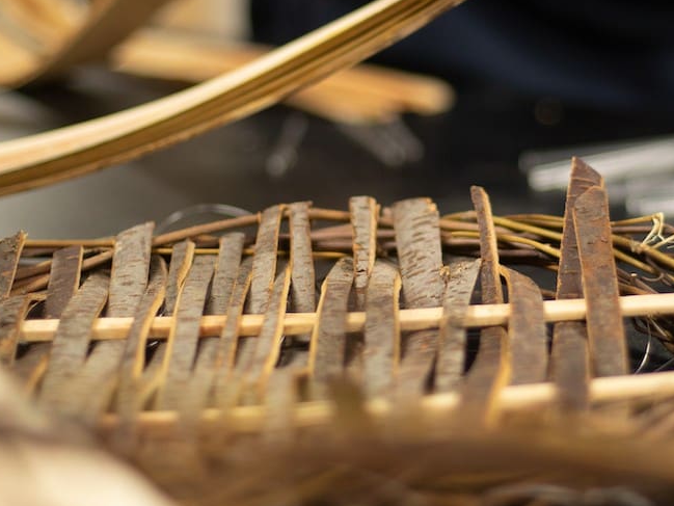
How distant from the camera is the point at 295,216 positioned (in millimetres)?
713

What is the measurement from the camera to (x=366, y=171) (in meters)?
1.02

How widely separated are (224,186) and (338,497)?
0.53m

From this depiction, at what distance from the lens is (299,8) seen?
4.65 feet

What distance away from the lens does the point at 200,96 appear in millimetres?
776

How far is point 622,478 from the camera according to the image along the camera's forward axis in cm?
46

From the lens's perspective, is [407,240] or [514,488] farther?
[407,240]

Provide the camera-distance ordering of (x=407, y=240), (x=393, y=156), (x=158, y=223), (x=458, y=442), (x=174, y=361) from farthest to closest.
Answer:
(x=393, y=156), (x=158, y=223), (x=407, y=240), (x=174, y=361), (x=458, y=442)

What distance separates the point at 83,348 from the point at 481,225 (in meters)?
0.20

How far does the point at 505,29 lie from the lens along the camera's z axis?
4.27 feet

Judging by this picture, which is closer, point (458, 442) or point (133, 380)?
point (458, 442)

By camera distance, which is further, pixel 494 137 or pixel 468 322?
pixel 494 137

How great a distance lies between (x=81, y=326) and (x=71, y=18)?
3.06 ft

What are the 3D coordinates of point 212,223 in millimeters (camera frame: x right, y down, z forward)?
(-65, -16, 735)

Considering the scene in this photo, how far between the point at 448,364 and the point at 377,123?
609 millimetres

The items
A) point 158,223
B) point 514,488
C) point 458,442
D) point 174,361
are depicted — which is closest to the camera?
point 458,442

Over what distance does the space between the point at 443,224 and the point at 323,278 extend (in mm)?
69

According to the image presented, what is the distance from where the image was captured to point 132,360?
565mm

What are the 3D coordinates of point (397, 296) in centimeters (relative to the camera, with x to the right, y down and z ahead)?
(3, 2, 62)

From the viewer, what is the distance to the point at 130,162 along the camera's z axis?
1037mm

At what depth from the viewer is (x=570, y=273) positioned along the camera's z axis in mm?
624

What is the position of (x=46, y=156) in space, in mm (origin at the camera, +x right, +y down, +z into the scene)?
(-166, -56, 816)

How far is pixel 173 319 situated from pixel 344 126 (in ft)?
1.82
